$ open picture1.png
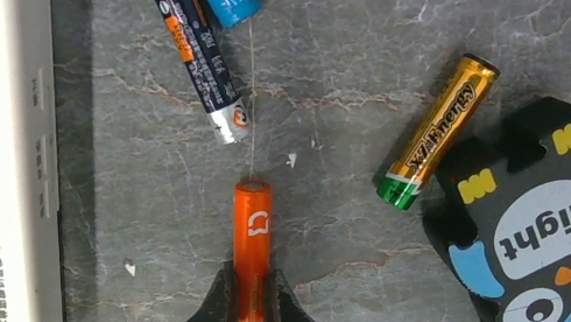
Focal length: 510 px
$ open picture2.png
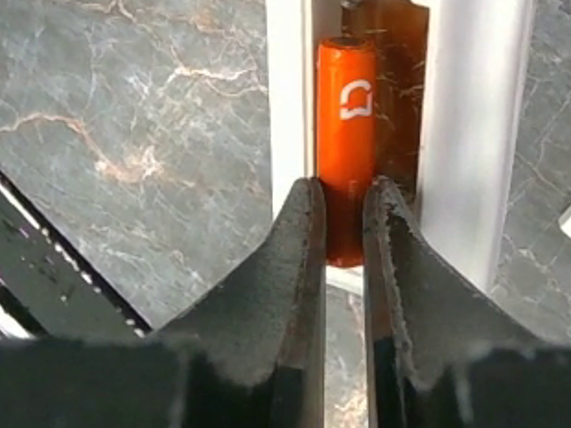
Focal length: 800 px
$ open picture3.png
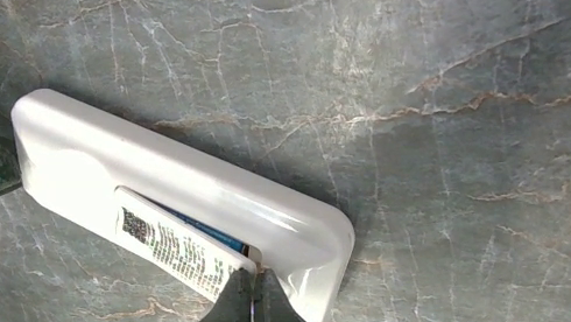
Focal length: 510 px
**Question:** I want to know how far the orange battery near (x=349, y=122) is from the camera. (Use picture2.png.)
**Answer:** 0.140 m

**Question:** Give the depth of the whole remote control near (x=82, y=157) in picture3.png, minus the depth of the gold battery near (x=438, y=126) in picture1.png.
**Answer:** 0.041 m

